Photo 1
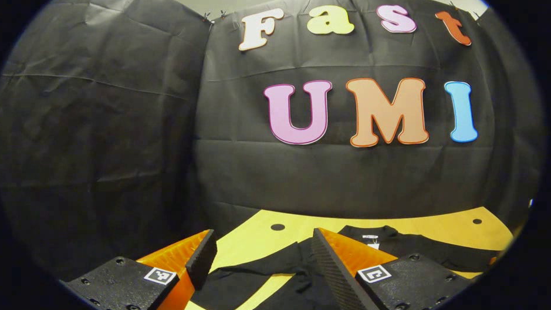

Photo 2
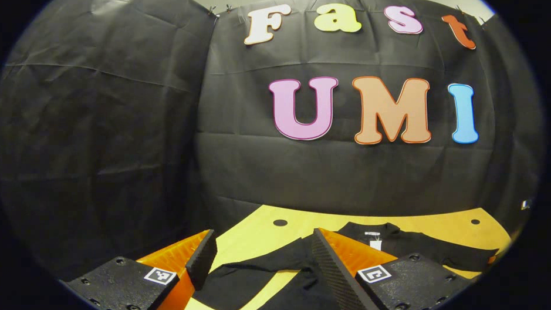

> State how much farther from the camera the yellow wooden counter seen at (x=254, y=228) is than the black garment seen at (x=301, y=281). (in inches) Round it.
Roughly 10 inches.
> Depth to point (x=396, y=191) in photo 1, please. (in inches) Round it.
25 inches or so.
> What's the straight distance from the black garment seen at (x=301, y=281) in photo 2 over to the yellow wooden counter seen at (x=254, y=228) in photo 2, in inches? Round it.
Roughly 11 inches.
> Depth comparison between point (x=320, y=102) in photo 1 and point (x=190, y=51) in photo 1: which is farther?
Point (x=190, y=51) in photo 1.
